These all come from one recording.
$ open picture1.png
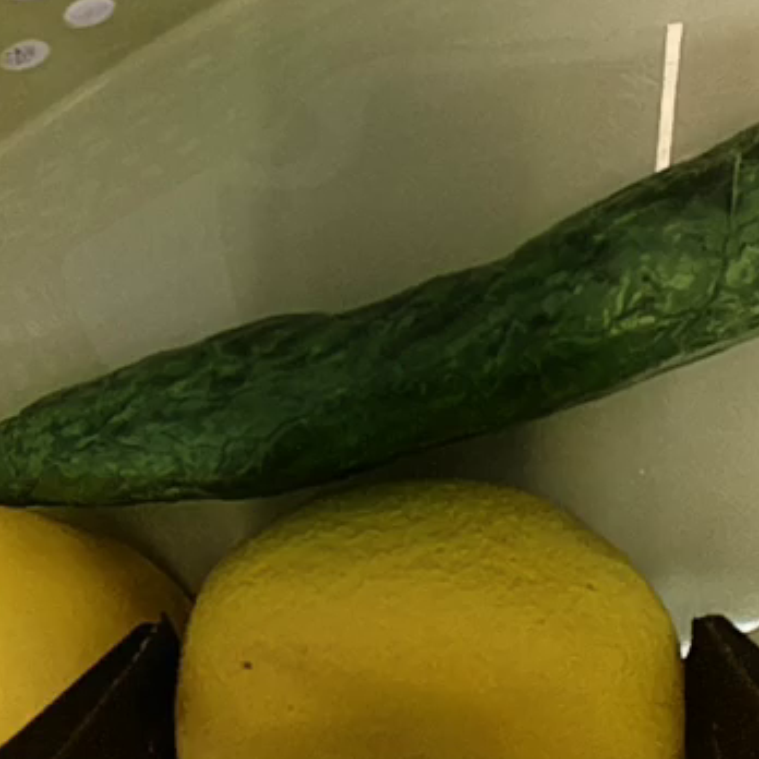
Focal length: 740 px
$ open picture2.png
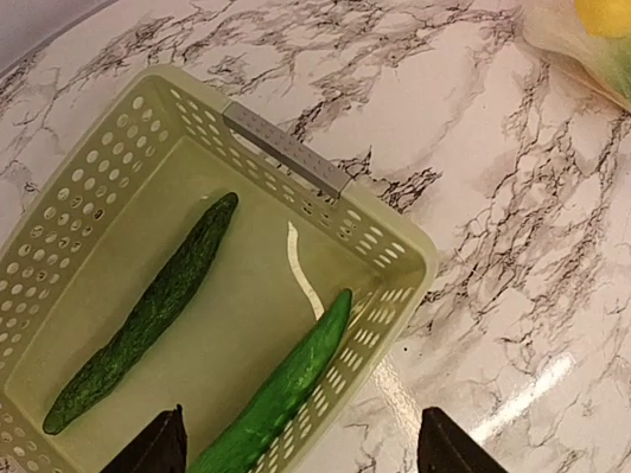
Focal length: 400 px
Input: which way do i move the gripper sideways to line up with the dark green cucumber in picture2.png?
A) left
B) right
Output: A
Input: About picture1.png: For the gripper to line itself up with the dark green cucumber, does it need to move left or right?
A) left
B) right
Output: B
